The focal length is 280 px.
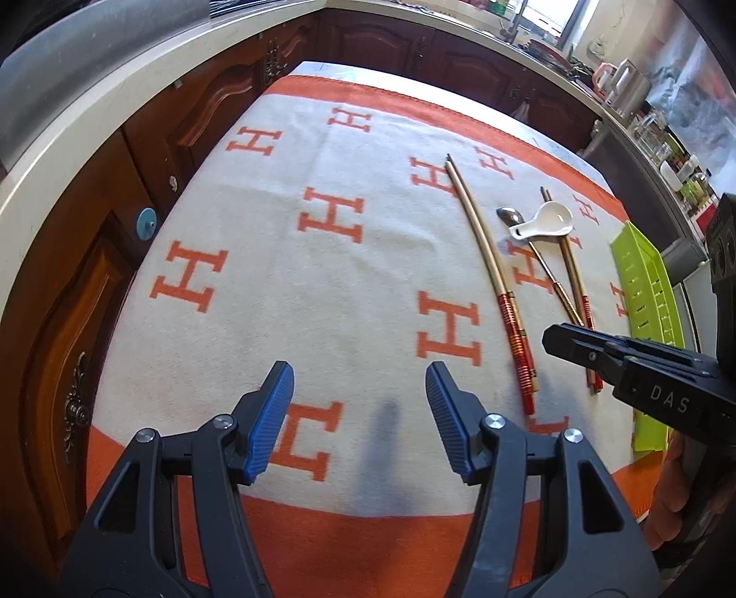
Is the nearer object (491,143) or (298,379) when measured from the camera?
(298,379)

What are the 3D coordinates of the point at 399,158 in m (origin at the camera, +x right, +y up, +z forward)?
(0.037, 0.123, 0.247)

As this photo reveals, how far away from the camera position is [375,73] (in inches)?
14.63

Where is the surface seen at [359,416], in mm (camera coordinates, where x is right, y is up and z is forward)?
(-1, -68, 140)

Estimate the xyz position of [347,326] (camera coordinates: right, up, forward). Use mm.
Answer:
(-8, -22, 162)

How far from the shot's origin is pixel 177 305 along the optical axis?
0.147 metres

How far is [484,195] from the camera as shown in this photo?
248mm

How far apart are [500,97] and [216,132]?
928 millimetres

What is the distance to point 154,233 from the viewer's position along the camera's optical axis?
258 millimetres

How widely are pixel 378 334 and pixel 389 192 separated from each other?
121 mm

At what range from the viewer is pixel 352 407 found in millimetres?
141

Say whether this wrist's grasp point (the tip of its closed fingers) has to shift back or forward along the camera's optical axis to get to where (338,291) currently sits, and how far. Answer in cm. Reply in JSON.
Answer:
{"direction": "forward", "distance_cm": 4.1}

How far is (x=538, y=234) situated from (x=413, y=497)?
0.796 ft

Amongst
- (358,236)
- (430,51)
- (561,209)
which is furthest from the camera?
(430,51)

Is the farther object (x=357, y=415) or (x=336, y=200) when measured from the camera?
(x=336, y=200)

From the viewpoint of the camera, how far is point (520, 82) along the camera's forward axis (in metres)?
0.663

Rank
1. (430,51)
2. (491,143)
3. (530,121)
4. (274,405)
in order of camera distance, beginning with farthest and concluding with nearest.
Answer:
(530,121)
(430,51)
(491,143)
(274,405)

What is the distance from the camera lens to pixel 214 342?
0.467ft

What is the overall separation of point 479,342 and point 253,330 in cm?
14.2

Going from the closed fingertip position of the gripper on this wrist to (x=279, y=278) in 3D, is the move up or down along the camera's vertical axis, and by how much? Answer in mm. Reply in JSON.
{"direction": "up", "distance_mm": 41}

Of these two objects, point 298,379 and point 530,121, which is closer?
point 298,379

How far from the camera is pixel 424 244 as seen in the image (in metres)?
0.202

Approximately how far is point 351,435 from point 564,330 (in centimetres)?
13.7

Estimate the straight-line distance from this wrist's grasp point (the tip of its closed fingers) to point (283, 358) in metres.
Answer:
0.045

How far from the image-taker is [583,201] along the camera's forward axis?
314 millimetres

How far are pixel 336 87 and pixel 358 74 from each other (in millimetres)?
89

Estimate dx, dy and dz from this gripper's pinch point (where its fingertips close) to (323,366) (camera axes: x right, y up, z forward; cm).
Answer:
(-2.0, -0.8, 1.8)
